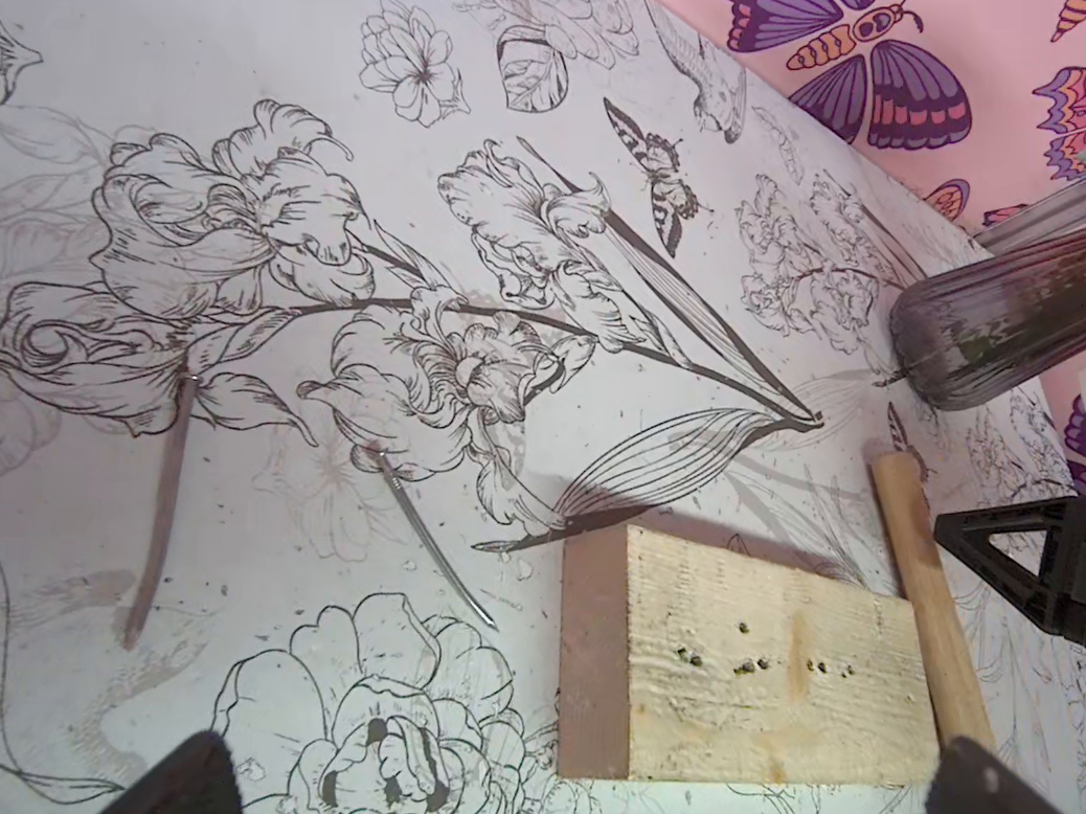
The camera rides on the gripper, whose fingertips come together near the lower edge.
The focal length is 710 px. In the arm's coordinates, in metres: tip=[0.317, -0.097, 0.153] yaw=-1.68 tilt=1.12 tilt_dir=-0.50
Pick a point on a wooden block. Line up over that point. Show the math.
Wooden block: pixel (679, 613)
Going straight down, the gripper lands at: (258, 787)
Gap right in the picture ≈ 0.128 m
Gap up in the picture ≈ 0.054 m
Picture right, in the arm's axes = (cos(yaw), sin(yaw)) = (cos(-1.68), sin(-1.68)) = (-0.109, -0.994)
Picture up, in the arm's axes = (-sin(yaw), cos(yaw)) = (0.994, -0.109)
Move = gap right × picture right + gap up × picture up = 0.128 × (-0.109, -0.994) + 0.054 × (0.994, -0.109) = (0.040, -0.133) m
Target = tip + move = (0.317, -0.097) + (0.040, -0.133) = (0.357, -0.230) m
Length of the move = √(0.040² + (-0.133)²) = 0.139 m
Lined up before moving (within 0.02 m)? 0.139 ≥ 0.02, so no
